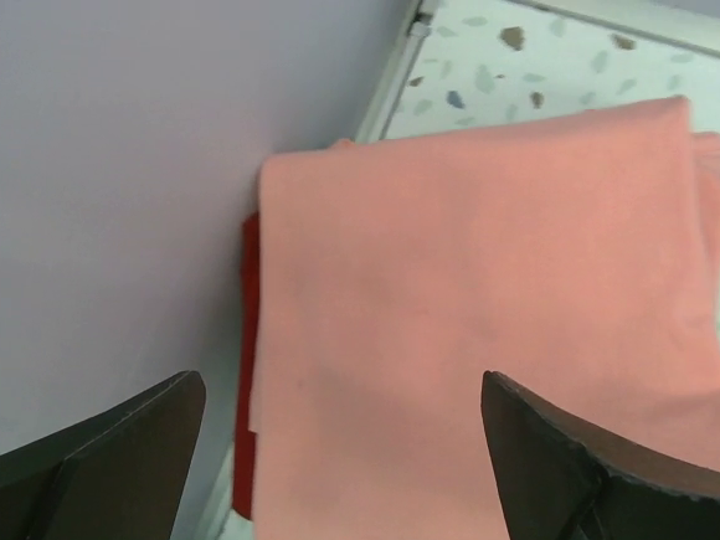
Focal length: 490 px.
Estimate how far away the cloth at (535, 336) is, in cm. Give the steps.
Real span ~ 23.0 cm
Edge pixels: (258, 359), (715, 322)
Span in the image = sqrt((715 - 258)**2 + (359 - 322)**2) = 458 px
Depth = focal length * real span / span in the image = 490 * 23.0 / 458 = 24.6 cm
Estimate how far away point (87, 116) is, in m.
0.173
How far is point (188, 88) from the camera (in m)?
0.215
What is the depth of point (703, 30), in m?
0.322
